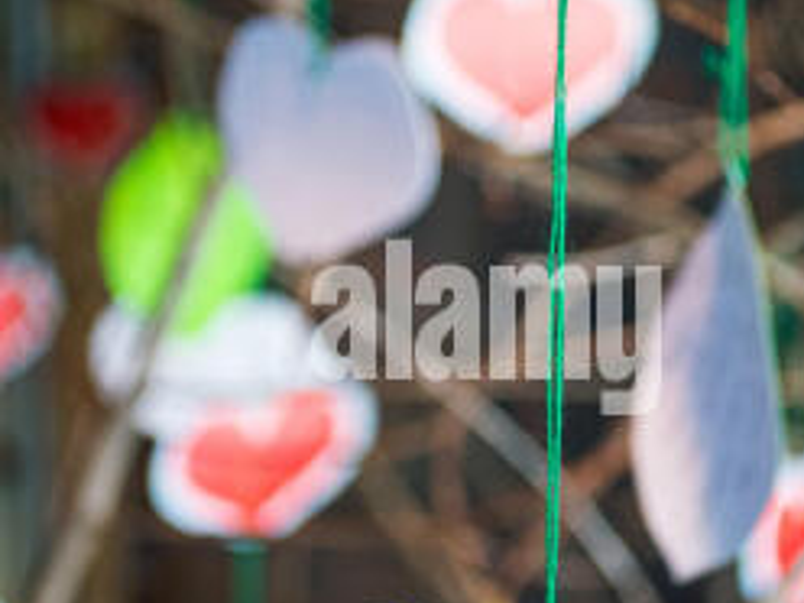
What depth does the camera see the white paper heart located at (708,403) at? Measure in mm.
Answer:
581 mm
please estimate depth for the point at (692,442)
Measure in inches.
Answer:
23.0 in
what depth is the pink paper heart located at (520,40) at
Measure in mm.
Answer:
816 mm
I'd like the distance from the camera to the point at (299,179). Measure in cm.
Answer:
70.9 cm
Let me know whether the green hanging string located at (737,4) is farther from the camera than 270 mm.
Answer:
Yes
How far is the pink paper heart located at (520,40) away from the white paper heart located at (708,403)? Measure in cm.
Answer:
26.8 cm
